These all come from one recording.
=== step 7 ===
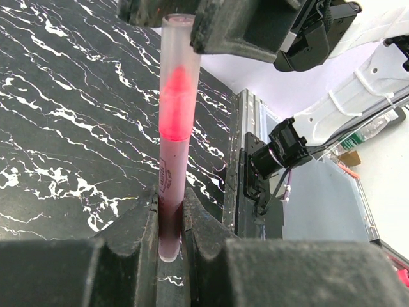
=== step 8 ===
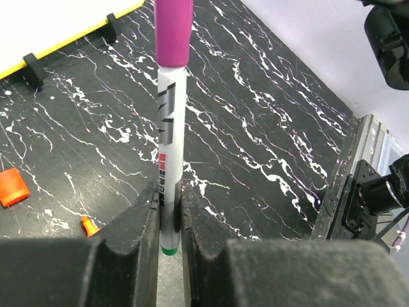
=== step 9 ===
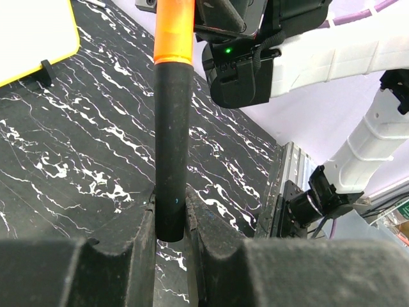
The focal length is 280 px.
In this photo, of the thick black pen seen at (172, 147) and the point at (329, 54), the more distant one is the point at (329, 54).
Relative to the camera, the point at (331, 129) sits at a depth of 80.3 centimeters.
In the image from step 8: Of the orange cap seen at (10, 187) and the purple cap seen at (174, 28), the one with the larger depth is the orange cap.
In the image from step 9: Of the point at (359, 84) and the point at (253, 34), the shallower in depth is the point at (253, 34).
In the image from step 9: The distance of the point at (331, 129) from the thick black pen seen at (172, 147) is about 77.7 centimeters.
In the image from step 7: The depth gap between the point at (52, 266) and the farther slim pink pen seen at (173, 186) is 8.3 centimeters.
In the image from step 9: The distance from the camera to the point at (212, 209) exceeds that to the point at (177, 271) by 11.8 centimeters.
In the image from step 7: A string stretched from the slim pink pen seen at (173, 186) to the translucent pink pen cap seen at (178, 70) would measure 4.9 centimeters.
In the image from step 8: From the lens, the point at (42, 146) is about 29.9 centimeters away.
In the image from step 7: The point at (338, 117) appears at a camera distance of 49.1 centimeters.
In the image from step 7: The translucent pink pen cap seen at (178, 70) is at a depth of 8.4 centimeters.
